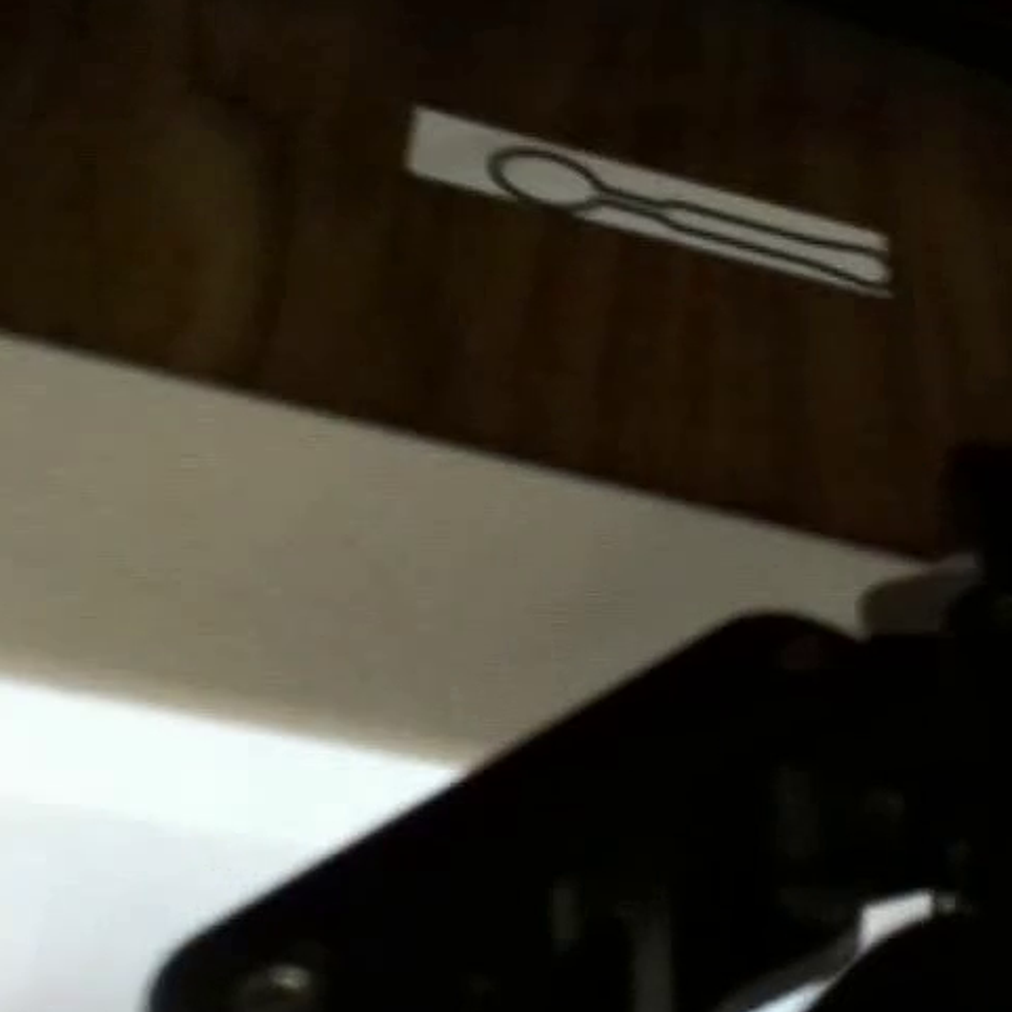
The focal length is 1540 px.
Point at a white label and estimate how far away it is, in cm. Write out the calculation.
Position in the image: (649, 198)
Edges: (406, 138), (890, 270)
Size in pixels = √((890 − 406)² + (270 − 138)²) = 502 px
Actual size ≈ 7.1 cm
Depth = focal length × actual size ÷ size in pixels = 1540 × 7.1 ÷ 502 = 21.8 cm
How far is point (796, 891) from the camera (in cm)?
12.3
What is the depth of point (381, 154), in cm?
20.2
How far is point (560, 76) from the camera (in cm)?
22.5
